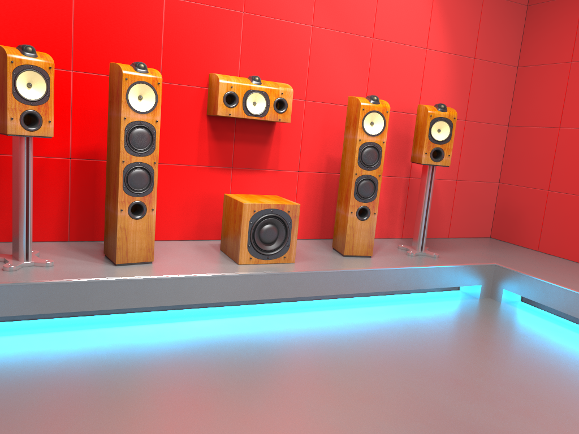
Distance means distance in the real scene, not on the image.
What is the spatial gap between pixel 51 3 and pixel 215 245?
1673mm

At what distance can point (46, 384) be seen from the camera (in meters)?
1.89

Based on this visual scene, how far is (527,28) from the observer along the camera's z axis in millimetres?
4213

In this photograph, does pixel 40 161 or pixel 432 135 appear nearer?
pixel 40 161

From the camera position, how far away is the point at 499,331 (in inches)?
114

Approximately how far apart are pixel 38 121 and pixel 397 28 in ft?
8.47

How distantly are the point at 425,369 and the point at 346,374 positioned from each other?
400 mm

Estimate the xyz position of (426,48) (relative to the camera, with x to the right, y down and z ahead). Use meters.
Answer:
(1.05, -1.30, 3.87)

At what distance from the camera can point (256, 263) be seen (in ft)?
9.53

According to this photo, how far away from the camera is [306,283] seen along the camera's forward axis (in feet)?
9.41

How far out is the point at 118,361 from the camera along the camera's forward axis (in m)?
2.12

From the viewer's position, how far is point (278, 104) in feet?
11.2

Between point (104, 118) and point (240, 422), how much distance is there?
2014mm

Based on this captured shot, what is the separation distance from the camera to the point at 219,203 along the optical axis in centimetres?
339

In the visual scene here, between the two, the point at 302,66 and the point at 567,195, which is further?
the point at 567,195

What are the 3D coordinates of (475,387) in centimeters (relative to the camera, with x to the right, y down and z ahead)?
(81, 74, 219)

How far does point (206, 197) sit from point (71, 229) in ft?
2.78

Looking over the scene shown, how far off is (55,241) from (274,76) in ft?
5.70

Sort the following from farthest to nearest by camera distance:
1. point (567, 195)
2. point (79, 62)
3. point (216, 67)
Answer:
1. point (567, 195)
2. point (216, 67)
3. point (79, 62)

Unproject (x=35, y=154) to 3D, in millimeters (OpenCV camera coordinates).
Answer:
(-1447, -357, 2862)

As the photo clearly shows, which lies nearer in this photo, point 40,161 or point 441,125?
point 40,161

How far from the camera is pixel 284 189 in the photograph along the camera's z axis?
3574 millimetres

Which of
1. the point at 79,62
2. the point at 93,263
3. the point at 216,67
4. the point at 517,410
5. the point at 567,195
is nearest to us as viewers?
the point at 517,410
